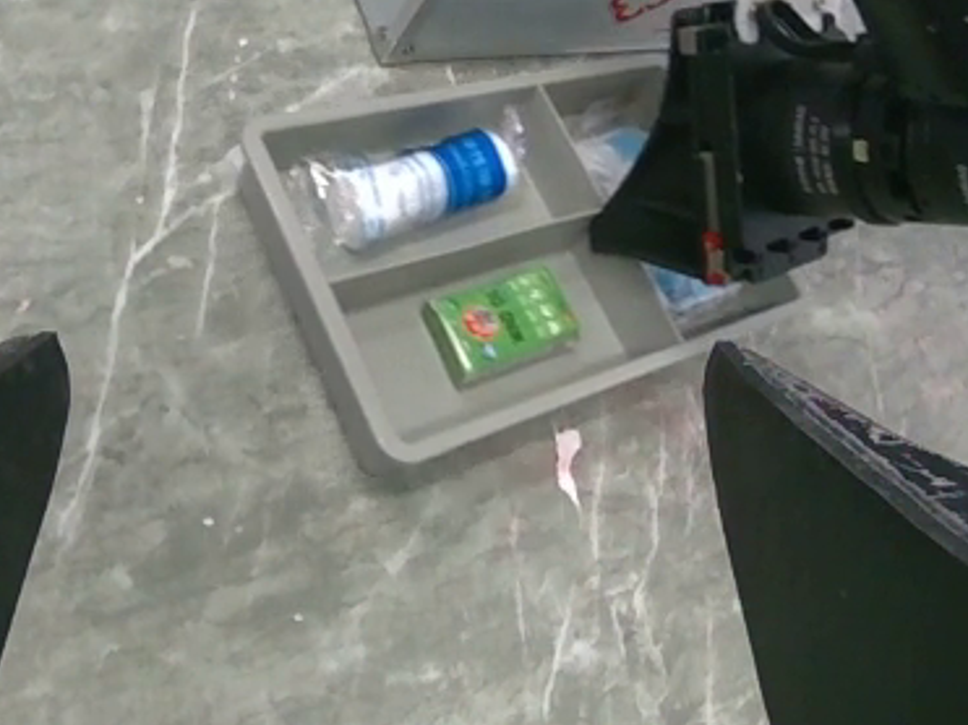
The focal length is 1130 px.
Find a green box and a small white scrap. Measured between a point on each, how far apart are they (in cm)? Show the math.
Green box: pixel (502, 324), depth ≈ 45.2 cm
Small white scrap: pixel (564, 436), depth ≈ 46.3 cm
Offset across the image ≈ 5.4 cm
Depth offset = 46.3 - 45.2 = 1.1 cm
Straight-line distance = √(offset across the image² + depth offset²) = √(5.4² + 1.1²) = 5.5 cm
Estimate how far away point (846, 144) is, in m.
0.36
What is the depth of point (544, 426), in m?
0.46
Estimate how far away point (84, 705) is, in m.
0.34
